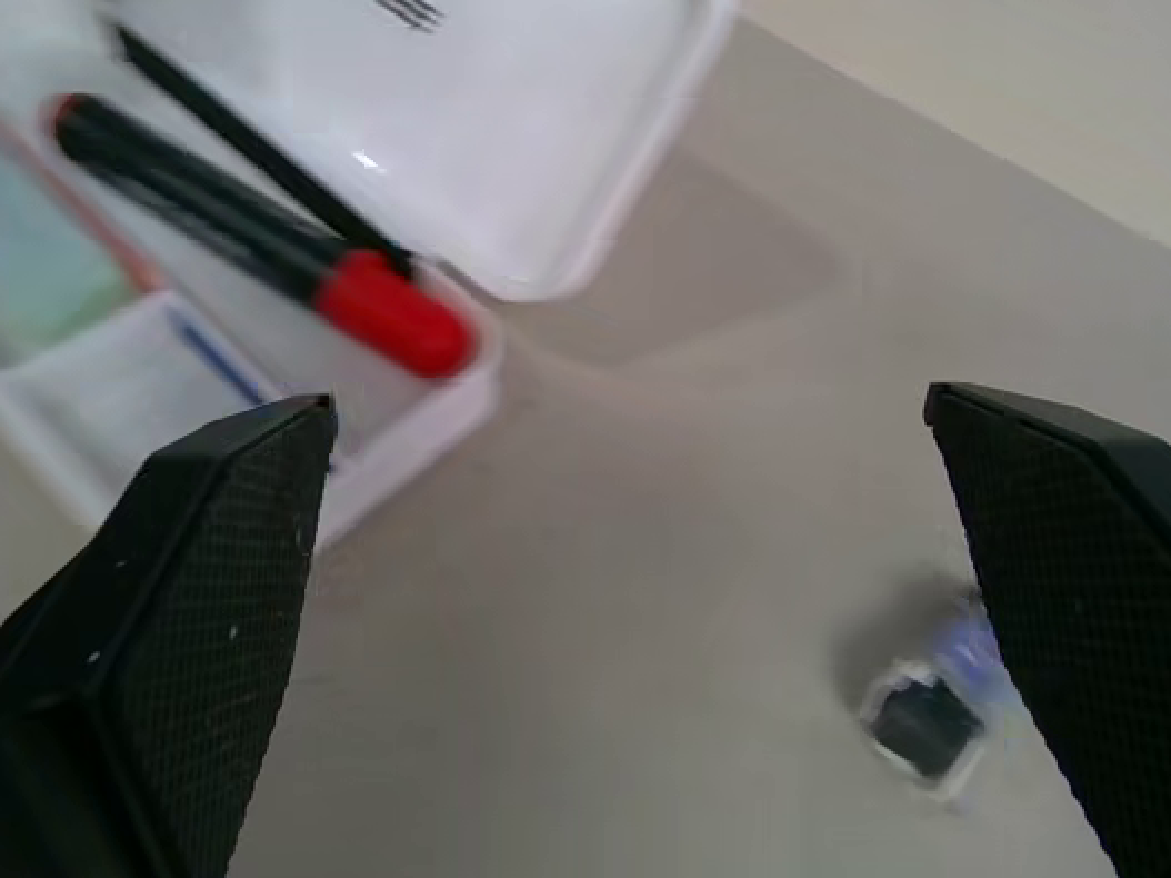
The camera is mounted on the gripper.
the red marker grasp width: 0.016 m.
